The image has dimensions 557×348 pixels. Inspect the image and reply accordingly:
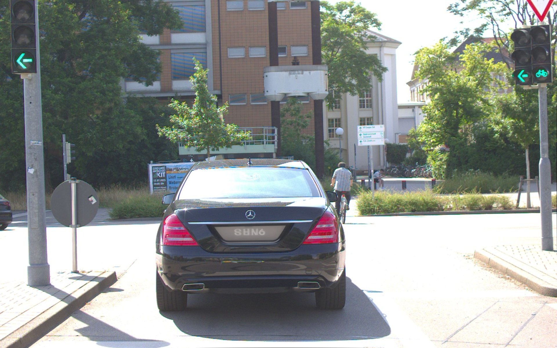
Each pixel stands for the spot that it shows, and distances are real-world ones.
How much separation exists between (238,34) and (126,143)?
27.7m

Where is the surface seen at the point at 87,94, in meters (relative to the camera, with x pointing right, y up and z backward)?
(-9.48, 3.77, -49.85)

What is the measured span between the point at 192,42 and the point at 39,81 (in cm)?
2772

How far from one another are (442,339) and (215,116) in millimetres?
30604

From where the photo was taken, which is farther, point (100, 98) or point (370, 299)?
point (100, 98)

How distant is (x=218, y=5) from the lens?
7648 centimetres

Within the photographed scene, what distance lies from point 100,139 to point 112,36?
574 centimetres

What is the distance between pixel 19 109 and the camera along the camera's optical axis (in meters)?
47.9

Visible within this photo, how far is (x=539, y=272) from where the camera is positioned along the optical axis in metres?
12.0

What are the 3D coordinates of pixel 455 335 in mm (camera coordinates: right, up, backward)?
(1532, -1408, -8515)

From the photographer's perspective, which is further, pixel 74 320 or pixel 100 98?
pixel 100 98

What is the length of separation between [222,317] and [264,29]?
2685 inches

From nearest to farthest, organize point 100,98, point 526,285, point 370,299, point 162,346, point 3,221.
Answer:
point 162,346 < point 370,299 < point 526,285 < point 3,221 < point 100,98

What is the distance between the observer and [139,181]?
57.0 meters

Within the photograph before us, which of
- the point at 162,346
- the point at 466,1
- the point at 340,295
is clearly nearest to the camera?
the point at 162,346

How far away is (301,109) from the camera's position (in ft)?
211

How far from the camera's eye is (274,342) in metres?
8.32

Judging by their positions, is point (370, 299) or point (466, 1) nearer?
point (370, 299)

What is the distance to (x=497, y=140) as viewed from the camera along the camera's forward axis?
2680 inches

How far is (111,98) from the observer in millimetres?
49616

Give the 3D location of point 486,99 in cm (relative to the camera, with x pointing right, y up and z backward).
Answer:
(1612, 540, -7643)

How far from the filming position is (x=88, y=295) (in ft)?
34.2

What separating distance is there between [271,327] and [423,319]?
1.48 meters
